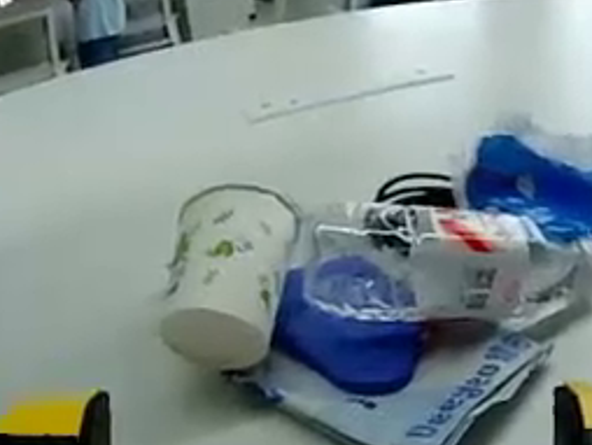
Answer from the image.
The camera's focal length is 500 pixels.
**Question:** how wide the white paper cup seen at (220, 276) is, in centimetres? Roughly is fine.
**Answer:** I'd estimate 5 centimetres.

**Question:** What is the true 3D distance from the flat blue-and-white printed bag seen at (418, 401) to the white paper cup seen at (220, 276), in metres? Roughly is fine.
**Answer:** About 0.11 metres.

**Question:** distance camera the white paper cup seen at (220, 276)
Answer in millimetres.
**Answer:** 225 millimetres from the camera.

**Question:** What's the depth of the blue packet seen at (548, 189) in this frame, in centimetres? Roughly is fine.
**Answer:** Around 32 centimetres.

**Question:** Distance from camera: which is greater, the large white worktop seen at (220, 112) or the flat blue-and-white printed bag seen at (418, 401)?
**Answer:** The large white worktop, it's more distant.

